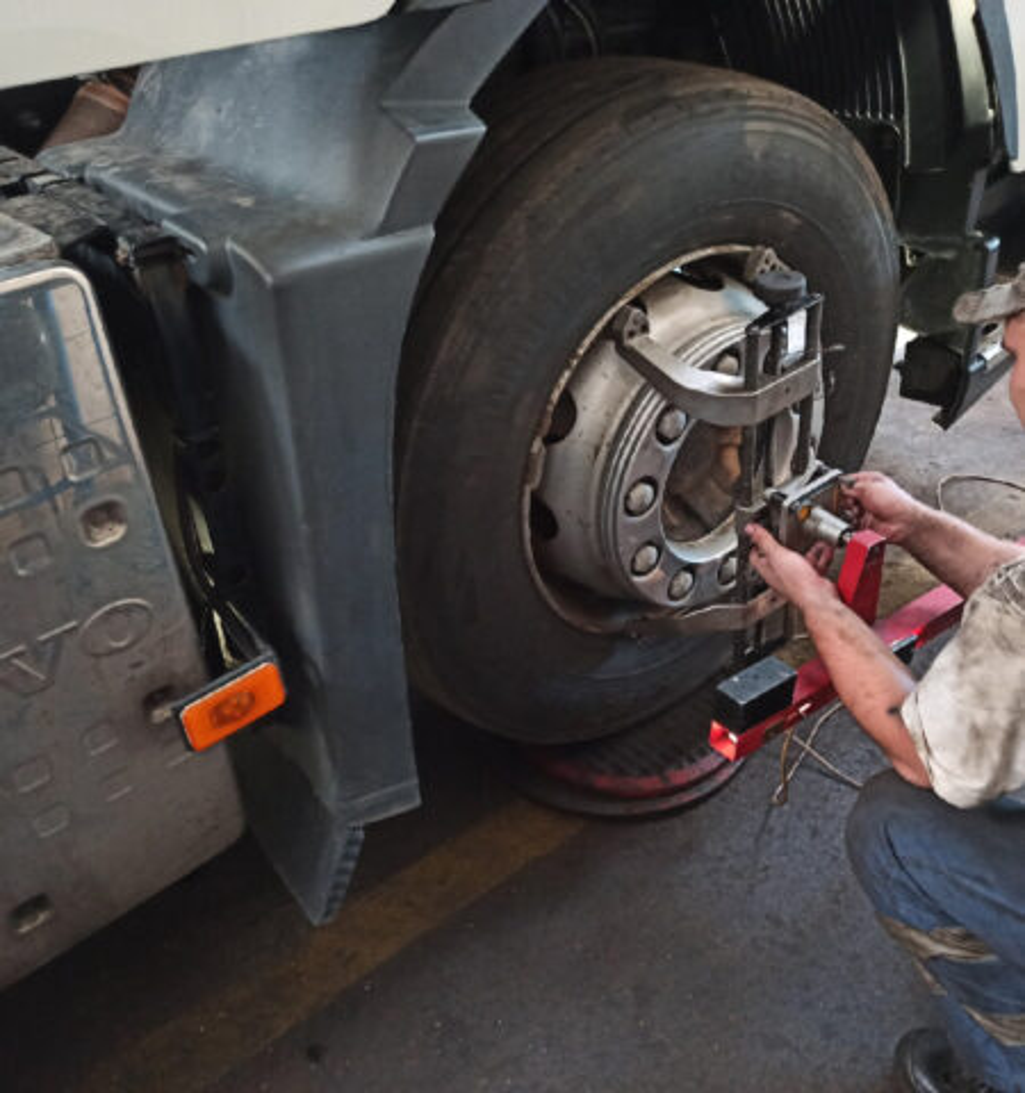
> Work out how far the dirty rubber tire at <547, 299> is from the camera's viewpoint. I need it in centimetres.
229.4
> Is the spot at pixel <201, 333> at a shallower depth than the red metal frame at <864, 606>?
yes
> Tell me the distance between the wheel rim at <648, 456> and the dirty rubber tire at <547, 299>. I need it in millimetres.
301
